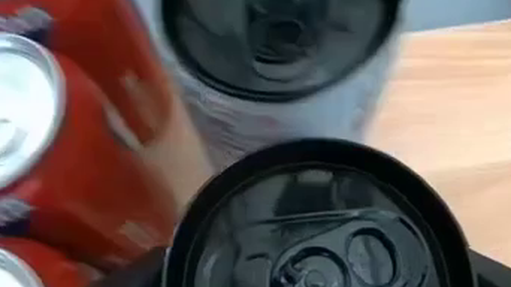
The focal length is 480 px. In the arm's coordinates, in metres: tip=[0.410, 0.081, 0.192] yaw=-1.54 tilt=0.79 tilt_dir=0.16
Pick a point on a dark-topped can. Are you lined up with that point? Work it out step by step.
Dark-topped can: pixel (317, 284)
Where the gripper would land if lowered vertically: (293, 265)
Error right in the picture ≈ 0.005 m
Error up in the picture ≈ -0.008 m
Picture right, in the arm's axes = (cos(yaw), sin(yaw)) = (cos(-1.54), sin(-1.54)) = (0.031, -1.000)
Picture up, in the arm's axes = (-sin(yaw), cos(yaw)) = (1.000, 0.031)
Move = error right · picture right + error up · picture up = 0.005 · (0.031, -1.000) + (-0.008) · (1.000, 0.031) = (-0.008, -0.005) m
New position = tip + move = (0.410, 0.081) + (-0.008, -0.005) = (0.402, 0.076) m
Length of the move = √((-0.008)² + (-0.005)²) = 0.009 m
Lined up (within 0.02 m)? 0.009 < 0.02, so yes
